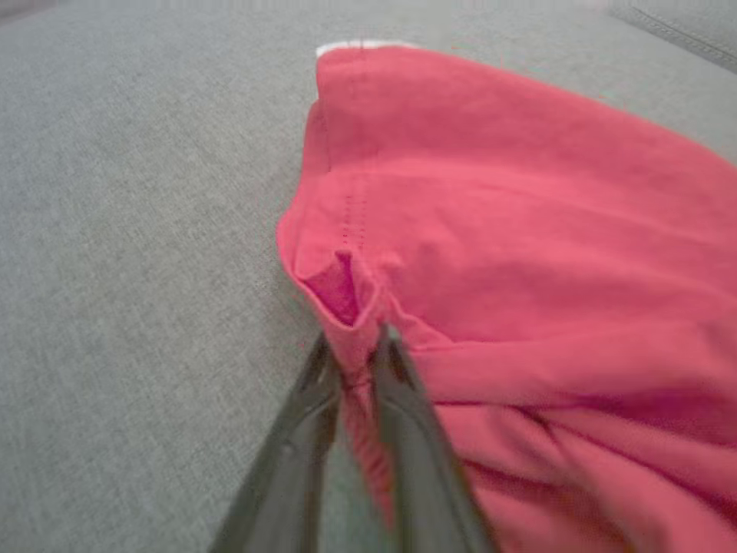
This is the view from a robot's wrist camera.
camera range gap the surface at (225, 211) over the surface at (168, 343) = 3cm
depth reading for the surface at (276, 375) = 12cm
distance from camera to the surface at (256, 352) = 12cm
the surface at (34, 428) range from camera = 11cm
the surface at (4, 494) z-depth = 10cm
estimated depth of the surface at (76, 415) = 11cm
